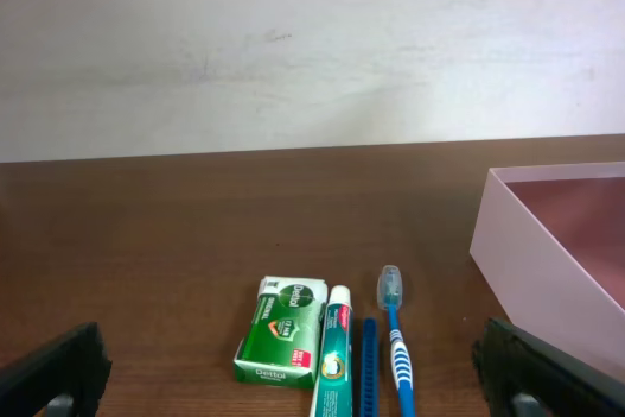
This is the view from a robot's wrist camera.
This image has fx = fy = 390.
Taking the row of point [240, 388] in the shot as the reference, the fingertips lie above it.
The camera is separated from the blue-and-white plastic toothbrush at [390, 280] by 32.5 centimetres.
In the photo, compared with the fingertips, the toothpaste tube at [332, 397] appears lower.
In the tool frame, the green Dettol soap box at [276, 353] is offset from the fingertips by 1.2 centimetres to the left, 13.6 centimetres down and 12.1 centimetres forward.
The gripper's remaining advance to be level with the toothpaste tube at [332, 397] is 9.7 centimetres.
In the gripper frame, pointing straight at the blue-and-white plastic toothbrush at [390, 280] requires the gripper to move down.
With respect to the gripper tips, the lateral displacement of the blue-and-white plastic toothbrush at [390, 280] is 8.1 centimetres to the right.
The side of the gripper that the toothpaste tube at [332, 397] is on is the right.
